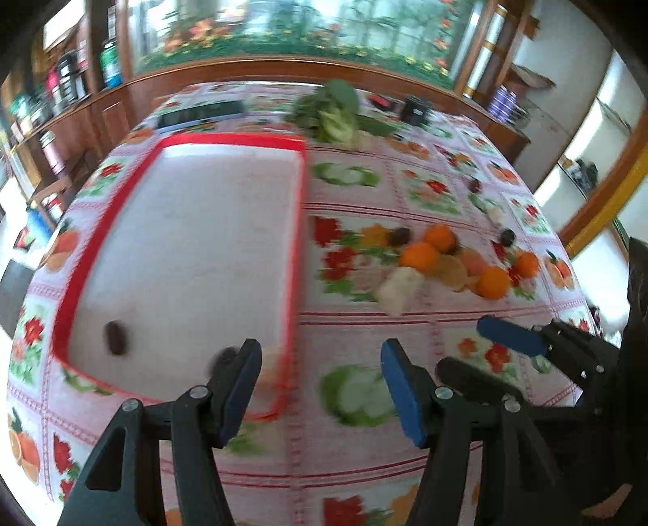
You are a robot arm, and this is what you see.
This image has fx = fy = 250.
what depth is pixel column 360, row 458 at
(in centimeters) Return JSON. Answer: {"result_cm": 14.0}
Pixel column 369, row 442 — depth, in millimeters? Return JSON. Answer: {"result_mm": 147}
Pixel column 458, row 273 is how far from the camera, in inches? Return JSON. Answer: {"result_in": 9.4}
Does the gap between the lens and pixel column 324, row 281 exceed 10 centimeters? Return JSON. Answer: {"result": true}
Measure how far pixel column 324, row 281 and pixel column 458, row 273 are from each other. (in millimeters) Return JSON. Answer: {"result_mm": 149}
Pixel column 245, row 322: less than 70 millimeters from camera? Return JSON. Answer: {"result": false}
